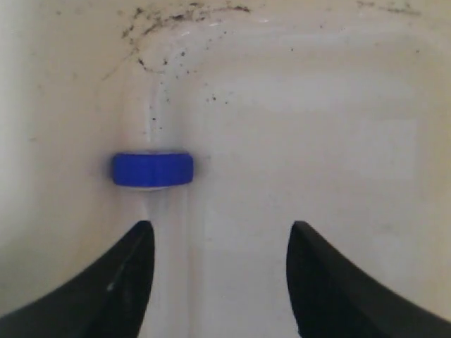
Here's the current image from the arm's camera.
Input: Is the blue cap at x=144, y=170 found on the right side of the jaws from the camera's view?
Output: no
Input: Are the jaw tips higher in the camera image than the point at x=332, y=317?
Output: yes
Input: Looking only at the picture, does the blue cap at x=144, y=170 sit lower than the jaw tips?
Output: no
